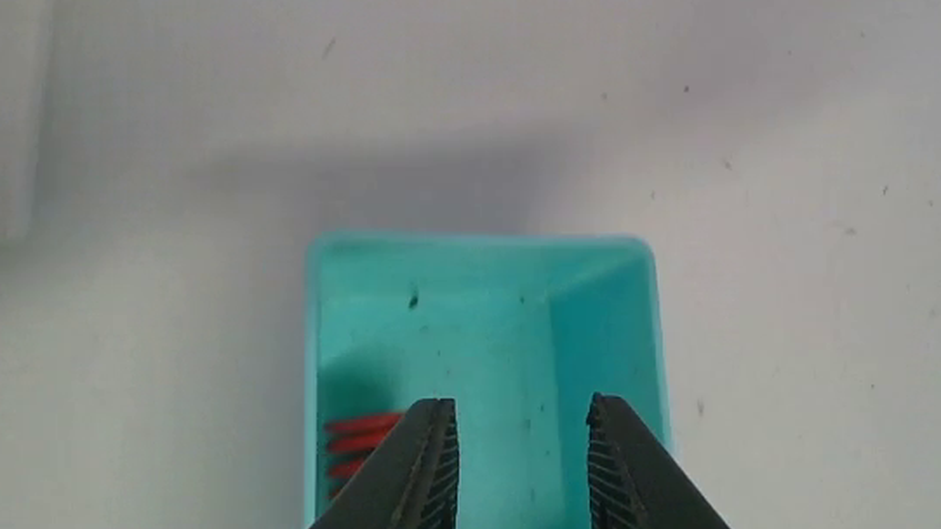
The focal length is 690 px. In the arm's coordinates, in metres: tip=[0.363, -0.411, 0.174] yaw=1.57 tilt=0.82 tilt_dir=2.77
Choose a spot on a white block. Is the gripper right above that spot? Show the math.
White block: pixel (4, 33)
Going straight down, the gripper lands at: (353, 425)
Offset right in the picture ≈ -0.123 m
Offset up in the picture ≈ 0.125 m
Picture right, in the arm's axes = (cos(yaw), sin(yaw)) = (cos(1.57), sin(1.57)) = (0.001, 1.000)
Picture up, in the arm's axes = (-sin(yaw), cos(yaw)) = (-1.000, 0.001)
Move = offset right × picture right + offset up × picture up = -0.123 × (0.001, 1.000) + 0.125 × (-1.000, 0.001) = (-0.125, -0.123) m
Target = tip + move = (0.363, -0.411) + (-0.125, -0.123) = (0.238, -0.534) m
Length of the move = √((-0.125)² + (-0.123)²) = 0.175 m
Lined up (within 0.02 m)? 0.175 ≥ 0.02, so no
